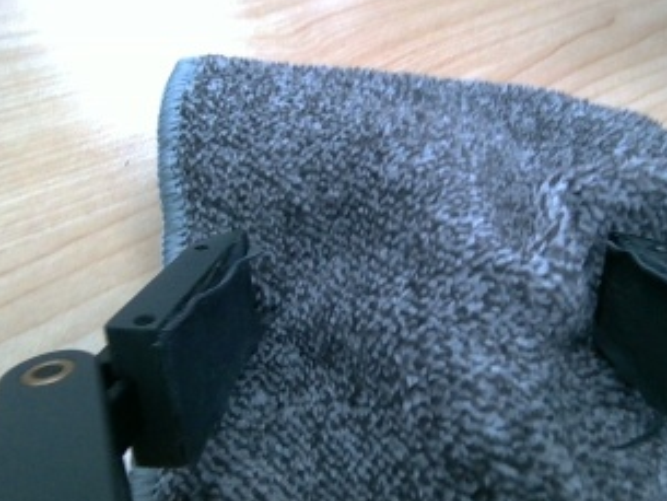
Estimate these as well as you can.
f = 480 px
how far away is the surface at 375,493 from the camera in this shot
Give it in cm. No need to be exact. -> Close to 8 cm.
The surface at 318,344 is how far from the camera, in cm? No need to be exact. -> Estimated at 9 cm.
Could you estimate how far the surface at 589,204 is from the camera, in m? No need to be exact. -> About 0.09 m.
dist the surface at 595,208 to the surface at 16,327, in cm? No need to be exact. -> About 12 cm, straight-line.
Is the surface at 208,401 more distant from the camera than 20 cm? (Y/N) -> N
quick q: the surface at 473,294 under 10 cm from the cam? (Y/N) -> Y
